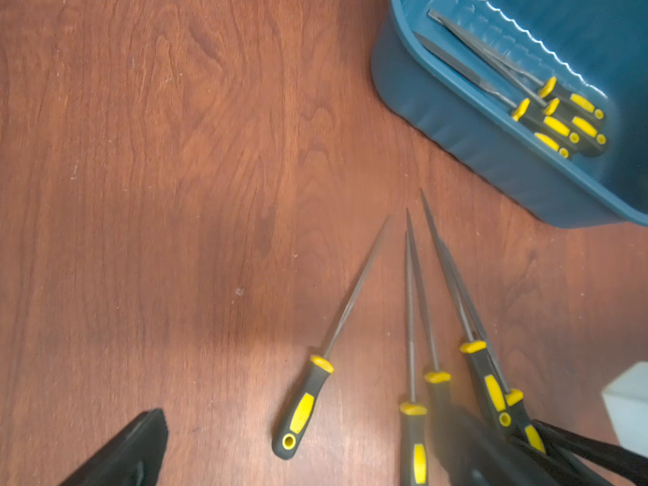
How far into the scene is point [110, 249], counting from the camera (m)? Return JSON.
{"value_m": 0.186}
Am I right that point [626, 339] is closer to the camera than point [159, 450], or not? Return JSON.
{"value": false}
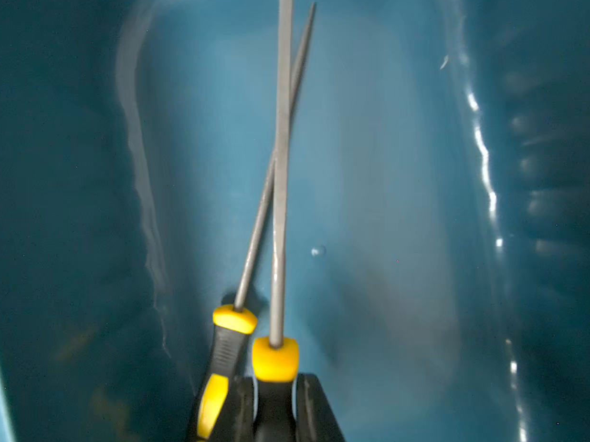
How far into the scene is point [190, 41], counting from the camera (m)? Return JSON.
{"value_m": 0.122}
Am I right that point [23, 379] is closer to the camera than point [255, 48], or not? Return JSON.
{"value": true}
